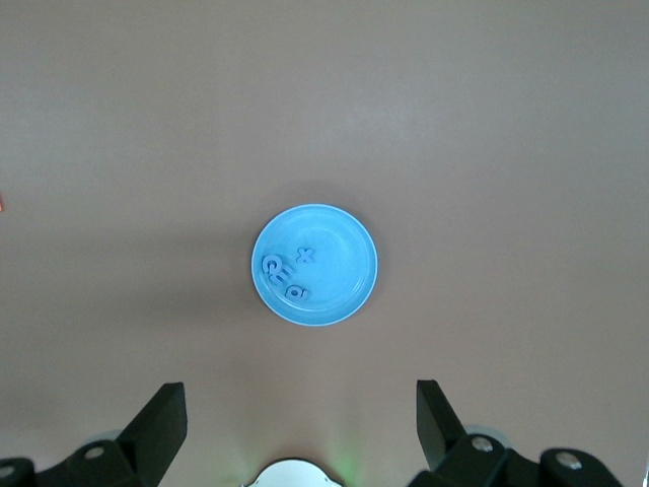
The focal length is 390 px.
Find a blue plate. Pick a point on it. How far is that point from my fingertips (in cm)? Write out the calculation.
Where the fingertips would meet: pixel (301, 388), depth ≈ 16.4 cm
Blue plate: pixel (314, 254), depth ≈ 62.8 cm
Ahead = object depth − fingertip depth = 62.8 − 16.4 = 46.4 cm
Right of the fingertips ≈ -0.9 cm
Down from the fingertips ≈ -4.5 cm
Distance = √(ahead² + right² + down²) = √(46.4² + (-0.9)² + (-4.5)²) = 46.6 cm
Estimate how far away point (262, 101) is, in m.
0.58
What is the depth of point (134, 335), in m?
0.65
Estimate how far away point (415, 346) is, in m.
0.67
